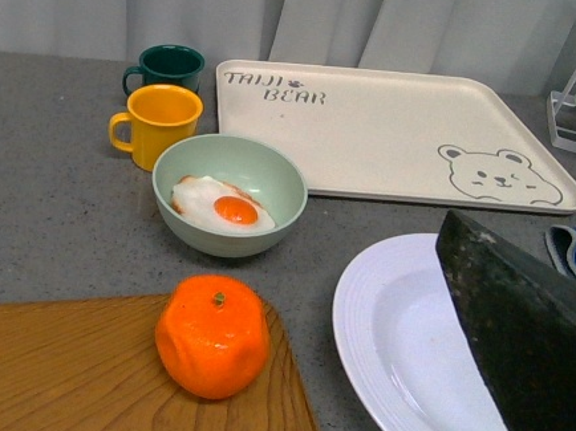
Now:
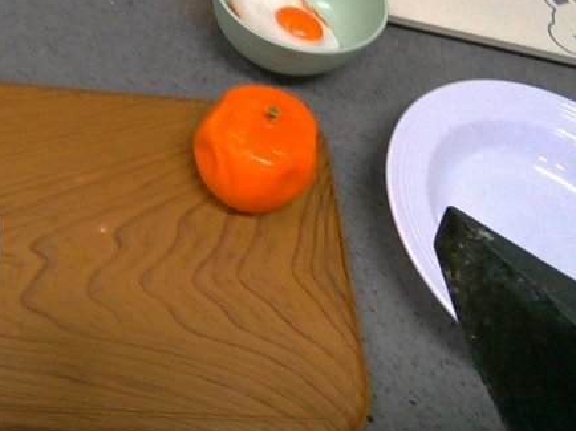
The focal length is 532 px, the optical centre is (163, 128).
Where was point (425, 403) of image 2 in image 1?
out of view
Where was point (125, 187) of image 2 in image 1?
[97, 393]
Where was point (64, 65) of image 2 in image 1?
[30, 280]
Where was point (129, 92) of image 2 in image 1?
[92, 297]
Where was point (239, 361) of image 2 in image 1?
out of view
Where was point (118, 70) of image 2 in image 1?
[80, 278]
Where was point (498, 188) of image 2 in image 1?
[442, 334]
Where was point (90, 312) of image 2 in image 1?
out of view
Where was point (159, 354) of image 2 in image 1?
out of view
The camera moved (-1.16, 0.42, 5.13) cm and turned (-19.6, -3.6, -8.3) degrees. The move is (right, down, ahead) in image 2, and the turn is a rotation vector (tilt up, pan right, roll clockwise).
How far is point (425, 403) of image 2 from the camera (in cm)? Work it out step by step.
Match in image 1: out of view, so can't triangulate
Depth by eye ≈ 28.0 cm
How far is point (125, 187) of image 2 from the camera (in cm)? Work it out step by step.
Match in image 1: (97, 393)
Lens distortion: small
Without the rotation = (97, 393) rotated by (19.6, 3.6, 8.3) degrees = (114, 183)
Disparity in x = 114 − 125 = -11 px
Pixels from centre = 114 − 163 = -49 px
Depth = (focal length × move right − pixels from centre × move ahead) / disparity = (532 × (-1.16) − (-49) × 5.13) / (-11) = (-617.12 − (-251.37)) / (-11) = -365.75 / (-11) = 33.2 cm
